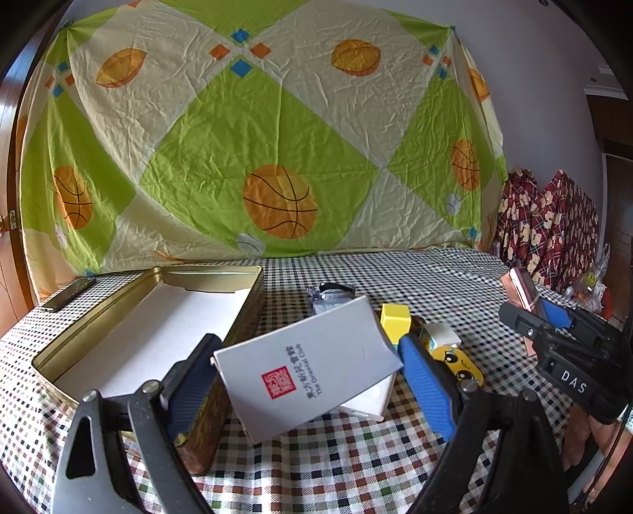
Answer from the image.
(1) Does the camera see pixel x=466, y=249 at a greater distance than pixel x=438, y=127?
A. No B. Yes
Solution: B. Yes
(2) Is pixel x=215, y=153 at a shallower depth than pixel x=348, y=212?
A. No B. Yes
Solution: B. Yes
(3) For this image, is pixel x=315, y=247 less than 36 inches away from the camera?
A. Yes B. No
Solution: A. Yes
